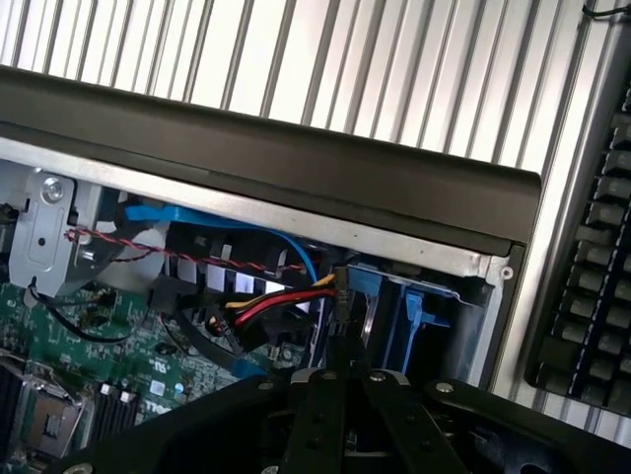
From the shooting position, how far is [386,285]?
0.194 metres

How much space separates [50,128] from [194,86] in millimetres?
199

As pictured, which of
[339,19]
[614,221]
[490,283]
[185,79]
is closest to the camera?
[490,283]

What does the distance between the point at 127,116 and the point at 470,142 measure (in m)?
0.261

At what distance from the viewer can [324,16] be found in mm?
347

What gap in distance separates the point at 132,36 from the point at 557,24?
0.384m

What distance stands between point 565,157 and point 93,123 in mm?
332

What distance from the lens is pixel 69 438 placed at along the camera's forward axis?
36.3cm

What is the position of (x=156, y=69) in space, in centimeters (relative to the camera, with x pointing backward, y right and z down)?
(-37.5, -15.5, -16.7)

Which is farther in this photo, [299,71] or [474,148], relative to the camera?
[299,71]

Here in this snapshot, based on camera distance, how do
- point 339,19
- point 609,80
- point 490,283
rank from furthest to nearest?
point 339,19, point 609,80, point 490,283

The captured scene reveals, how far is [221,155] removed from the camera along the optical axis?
17.5cm

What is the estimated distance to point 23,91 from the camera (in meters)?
0.196

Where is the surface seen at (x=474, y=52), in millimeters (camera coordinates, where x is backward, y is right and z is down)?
(-323, 134, -158)

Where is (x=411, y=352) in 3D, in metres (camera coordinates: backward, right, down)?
(-0.201, 0.050, 0.057)

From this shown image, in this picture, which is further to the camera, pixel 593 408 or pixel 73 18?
pixel 73 18

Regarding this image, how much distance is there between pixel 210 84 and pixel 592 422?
437 mm

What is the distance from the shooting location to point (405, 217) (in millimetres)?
160

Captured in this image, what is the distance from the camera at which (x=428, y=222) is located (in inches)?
6.24

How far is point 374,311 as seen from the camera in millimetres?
188

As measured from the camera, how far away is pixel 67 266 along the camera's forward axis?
272mm

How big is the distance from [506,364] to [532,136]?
187mm
